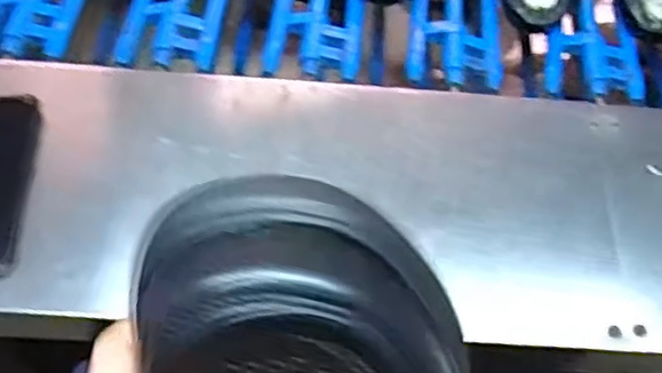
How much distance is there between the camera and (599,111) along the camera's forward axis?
0.65 metres

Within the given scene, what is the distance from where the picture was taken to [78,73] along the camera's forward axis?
65.2 cm

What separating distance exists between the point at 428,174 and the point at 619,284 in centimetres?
17.5

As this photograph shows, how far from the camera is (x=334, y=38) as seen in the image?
0.75 m

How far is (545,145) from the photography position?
624mm

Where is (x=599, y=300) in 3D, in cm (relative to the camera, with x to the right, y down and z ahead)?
(20.7, 8.7, 55.2)

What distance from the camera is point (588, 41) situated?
0.74 metres

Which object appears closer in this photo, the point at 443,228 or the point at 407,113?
the point at 443,228

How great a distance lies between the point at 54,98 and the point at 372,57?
0.48 meters

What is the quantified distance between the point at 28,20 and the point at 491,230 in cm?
50.8

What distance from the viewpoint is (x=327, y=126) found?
25.36 inches

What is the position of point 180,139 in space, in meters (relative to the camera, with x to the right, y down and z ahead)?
(-0.128, -0.042, 0.646)

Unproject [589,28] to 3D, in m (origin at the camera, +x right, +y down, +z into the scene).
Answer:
(0.281, -0.172, 0.771)

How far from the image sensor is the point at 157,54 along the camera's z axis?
726 millimetres

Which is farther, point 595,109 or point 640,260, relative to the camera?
point 595,109

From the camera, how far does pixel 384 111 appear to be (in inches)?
25.40

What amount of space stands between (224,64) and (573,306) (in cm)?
64.1

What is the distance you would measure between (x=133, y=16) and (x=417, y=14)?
294 millimetres

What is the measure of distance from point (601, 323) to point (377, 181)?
0.678ft

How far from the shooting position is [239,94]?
65.1 centimetres

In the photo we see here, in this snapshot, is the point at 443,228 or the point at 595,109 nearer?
the point at 443,228
